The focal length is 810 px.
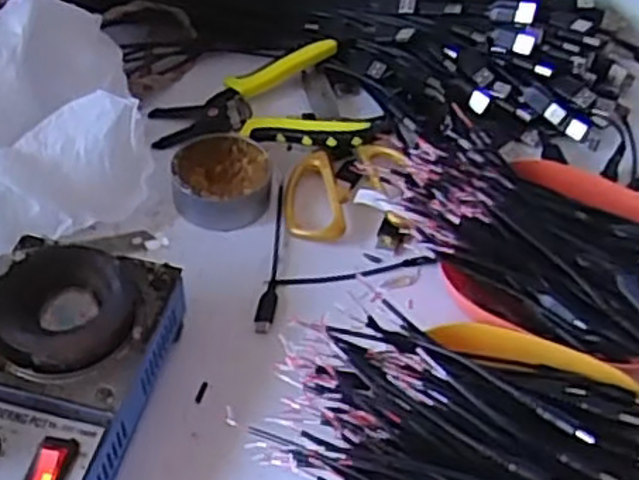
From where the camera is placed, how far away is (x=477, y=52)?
601 mm

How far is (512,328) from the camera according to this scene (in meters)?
0.434

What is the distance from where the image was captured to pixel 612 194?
1.669 ft

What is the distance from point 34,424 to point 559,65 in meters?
0.431

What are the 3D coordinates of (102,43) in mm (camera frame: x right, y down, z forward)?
(-143, -129, 526)

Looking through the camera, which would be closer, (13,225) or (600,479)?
(600,479)

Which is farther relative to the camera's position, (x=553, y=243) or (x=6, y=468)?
(x=553, y=243)

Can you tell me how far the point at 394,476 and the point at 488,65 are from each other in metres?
0.336

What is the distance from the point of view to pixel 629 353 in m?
0.427

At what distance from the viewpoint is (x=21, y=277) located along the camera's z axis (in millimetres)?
406

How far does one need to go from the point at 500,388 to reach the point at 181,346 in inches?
6.88

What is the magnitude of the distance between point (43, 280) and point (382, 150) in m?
0.242

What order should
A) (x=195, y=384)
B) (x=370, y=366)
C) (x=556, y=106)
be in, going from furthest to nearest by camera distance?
(x=556, y=106) → (x=195, y=384) → (x=370, y=366)

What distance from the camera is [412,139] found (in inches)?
22.78

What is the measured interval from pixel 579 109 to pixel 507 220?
175 millimetres

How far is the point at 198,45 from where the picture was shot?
0.618m

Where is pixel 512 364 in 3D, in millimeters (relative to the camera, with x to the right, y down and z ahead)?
(97, 63, 412)

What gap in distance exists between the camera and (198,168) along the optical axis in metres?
0.533

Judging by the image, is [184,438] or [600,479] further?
[184,438]

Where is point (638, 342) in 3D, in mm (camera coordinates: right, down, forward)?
(165, 53, 427)

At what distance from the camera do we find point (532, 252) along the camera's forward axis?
0.447m

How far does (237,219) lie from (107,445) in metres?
0.184

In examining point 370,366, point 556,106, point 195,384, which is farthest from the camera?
point 556,106
